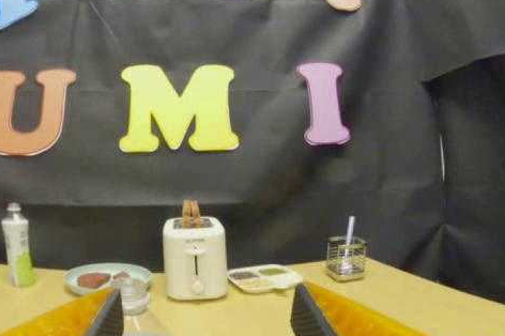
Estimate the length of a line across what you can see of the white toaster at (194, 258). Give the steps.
True size: about 11.6 cm
Edges: (164, 260), (225, 256)
Size in pixels = sqrt((225 - 164)^2 + (260 - 256)^2) = 61 px
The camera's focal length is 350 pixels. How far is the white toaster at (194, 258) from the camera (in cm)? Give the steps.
Distance from the camera = focal length * true size / size in pixels = 350 * 11.6 / 61 = 66.6 cm
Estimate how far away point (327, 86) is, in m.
1.027
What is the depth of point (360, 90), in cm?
103.7
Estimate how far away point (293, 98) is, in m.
1.005
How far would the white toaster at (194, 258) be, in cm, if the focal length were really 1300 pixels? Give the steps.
Distance from the camera = focal length * true size / size in pixels = 1300 * 11.6 / 61 = 247.2 cm
